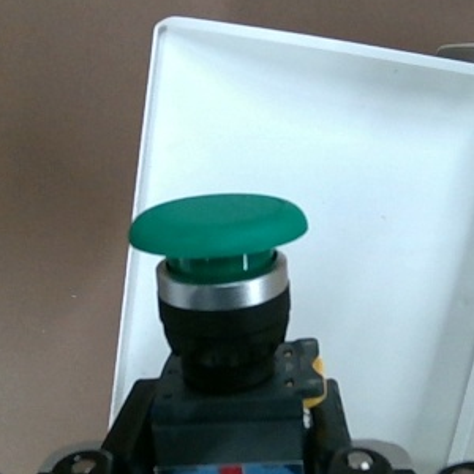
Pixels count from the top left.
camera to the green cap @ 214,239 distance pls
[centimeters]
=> Approximately 12.7 cm.
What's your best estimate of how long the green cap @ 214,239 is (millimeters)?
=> Approximately 37 mm.
